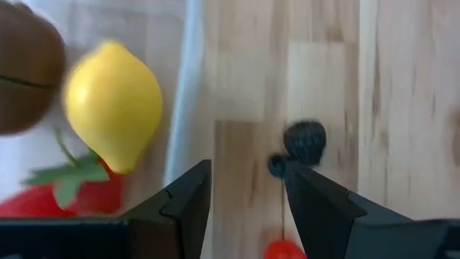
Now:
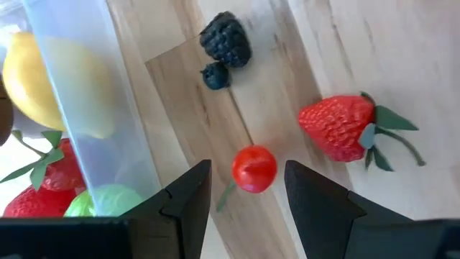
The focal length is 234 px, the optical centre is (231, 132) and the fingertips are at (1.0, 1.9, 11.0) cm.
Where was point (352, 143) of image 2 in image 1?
out of view
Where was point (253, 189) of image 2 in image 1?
out of view
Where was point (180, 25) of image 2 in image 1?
[263, 104]
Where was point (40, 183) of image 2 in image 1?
[67, 203]
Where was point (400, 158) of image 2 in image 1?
out of view
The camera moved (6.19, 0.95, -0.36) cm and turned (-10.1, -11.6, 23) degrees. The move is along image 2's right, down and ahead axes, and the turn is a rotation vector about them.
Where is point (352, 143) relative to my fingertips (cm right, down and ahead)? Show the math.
Same point in image 1: out of view, so can't triangulate
Depth by eye ≈ 9.8 cm
Right of the camera = (x − centre x) × depth / focal length = (352 − 231) × 9.8 / 234 = 5.1 cm
Down from the camera = (y − centre y) × depth / focal length = (143 − 132) × 9.8 / 234 = 0.5 cm
Offset = (right, down, depth) − fingertips = (5.1, 0.5, 9.8) − (1.0, 1.9, 11.0) = (4.1, -1.4, -1.2) cm
Between the fingers? maybe
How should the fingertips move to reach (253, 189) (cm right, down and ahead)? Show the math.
Same point in image 1: out of view, so can't triangulate
Depth by eye ≈ 11.9 cm
Right of the camera = (x − centre x) × depth / focal length = (253 − 231) × 11.9 / 234 = 1.1 cm
Down from the camera = (y − centre y) × depth / focal length = (189 − 132) × 11.9 / 234 = 2.9 cm
Offset = (right, down, depth) − fingertips = (1.1, 2.9, 11.9) − (1.0, 1.9, 11.0) = (0.1, 1.0, 0.9) cm
Between the fingers? maybe
